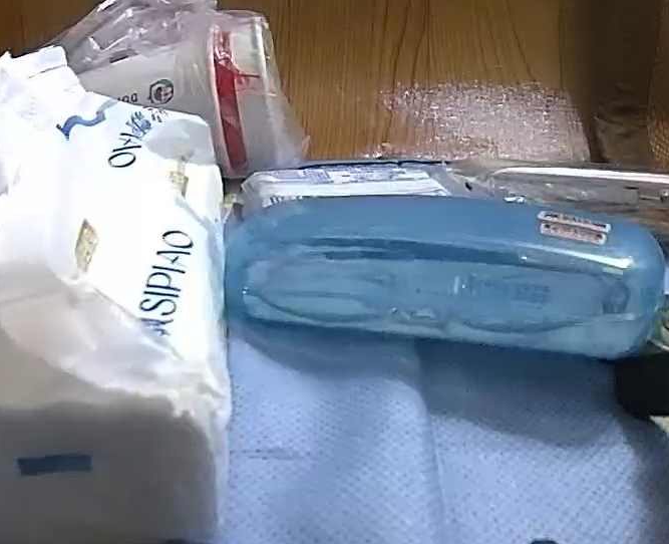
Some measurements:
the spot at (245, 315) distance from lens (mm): 245
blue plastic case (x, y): (441, 277)
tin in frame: N.
